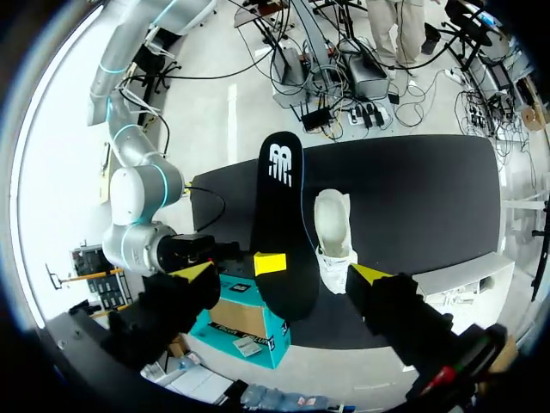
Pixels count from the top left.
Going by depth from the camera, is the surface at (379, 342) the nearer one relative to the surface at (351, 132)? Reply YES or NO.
YES
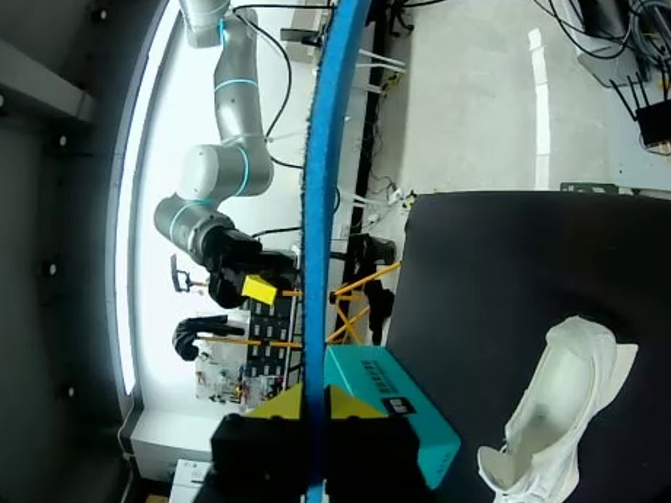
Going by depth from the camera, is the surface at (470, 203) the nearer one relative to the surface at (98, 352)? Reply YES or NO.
YES
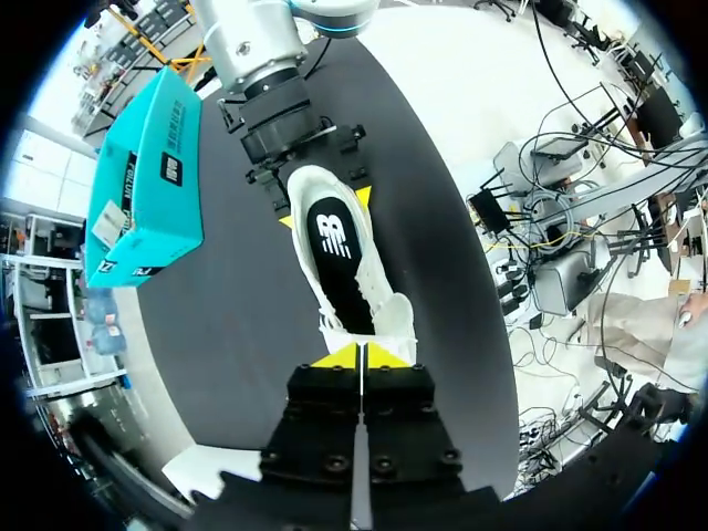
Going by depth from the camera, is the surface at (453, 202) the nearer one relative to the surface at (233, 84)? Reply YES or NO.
NO
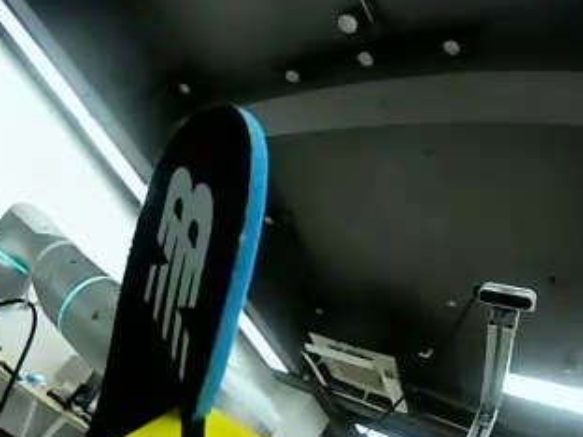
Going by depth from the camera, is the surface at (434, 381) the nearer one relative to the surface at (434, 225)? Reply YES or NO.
NO
